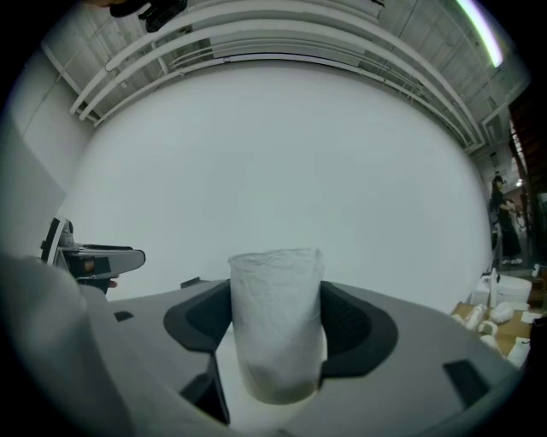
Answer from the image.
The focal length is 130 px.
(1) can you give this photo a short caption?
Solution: gripper holding a white roll near a white wall
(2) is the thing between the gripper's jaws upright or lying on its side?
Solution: upright
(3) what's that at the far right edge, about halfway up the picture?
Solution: a person in dark clothes
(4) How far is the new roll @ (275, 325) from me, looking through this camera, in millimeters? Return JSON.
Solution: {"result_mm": 80}
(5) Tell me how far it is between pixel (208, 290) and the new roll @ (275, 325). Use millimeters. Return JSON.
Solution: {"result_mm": 56}
